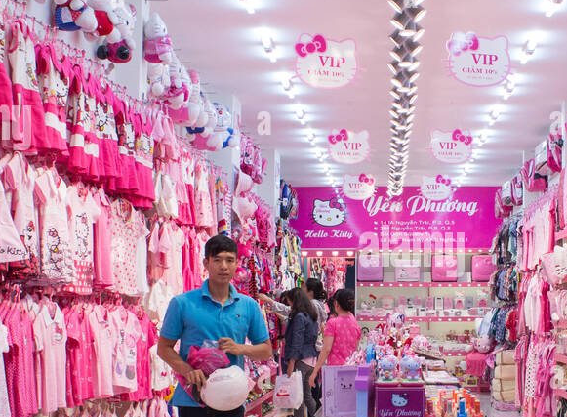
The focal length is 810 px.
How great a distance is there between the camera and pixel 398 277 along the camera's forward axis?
1509 centimetres

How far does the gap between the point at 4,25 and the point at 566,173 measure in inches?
237

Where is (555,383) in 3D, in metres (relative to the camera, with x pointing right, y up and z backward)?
(3.12, -2.00, -8.80)

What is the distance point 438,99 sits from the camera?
9299mm

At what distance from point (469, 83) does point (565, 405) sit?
4.14 m

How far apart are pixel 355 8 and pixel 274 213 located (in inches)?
216

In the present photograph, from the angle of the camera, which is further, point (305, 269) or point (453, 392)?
point (305, 269)

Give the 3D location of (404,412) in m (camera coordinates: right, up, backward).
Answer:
(0.44, -0.75, -2.88)

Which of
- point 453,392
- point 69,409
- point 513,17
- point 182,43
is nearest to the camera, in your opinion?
point 453,392

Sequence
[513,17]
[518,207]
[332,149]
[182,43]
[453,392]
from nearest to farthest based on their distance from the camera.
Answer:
[453,392], [513,17], [182,43], [332,149], [518,207]

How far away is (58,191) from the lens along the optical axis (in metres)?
4.59

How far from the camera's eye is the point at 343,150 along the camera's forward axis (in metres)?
9.38

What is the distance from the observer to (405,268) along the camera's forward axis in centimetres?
1511

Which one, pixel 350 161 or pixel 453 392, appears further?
pixel 350 161

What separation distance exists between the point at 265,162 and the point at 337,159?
2.96 metres

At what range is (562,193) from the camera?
28.2 feet

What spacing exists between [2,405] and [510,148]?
9.54 meters

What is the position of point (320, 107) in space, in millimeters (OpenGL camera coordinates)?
(465, 1181, -9808)

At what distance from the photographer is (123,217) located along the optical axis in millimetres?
5670

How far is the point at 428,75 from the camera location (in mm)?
8433

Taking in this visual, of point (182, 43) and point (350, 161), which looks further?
point (350, 161)

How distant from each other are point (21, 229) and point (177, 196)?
2.46 m

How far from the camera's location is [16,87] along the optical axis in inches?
163
